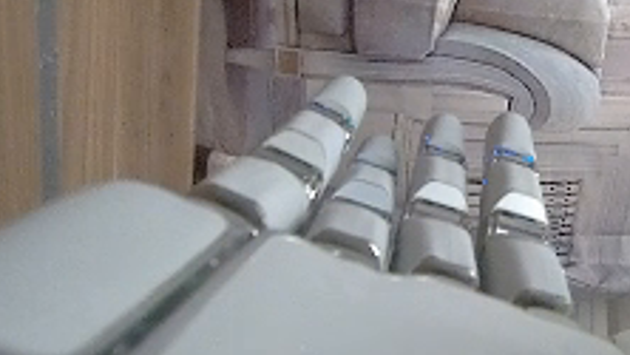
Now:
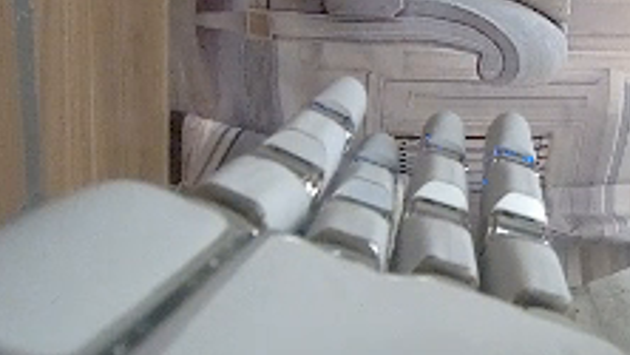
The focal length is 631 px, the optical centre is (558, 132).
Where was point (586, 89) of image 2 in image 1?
[619, 135]
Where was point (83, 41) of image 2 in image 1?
[110, 82]
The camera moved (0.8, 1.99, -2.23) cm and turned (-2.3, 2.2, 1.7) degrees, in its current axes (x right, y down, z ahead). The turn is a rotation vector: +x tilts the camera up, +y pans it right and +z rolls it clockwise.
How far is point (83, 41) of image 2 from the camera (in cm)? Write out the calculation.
Same point in image 1: (110, 82)
Lens distortion: small, but non-square pixels can throw off triangulation
Depth ~ 44.2 cm
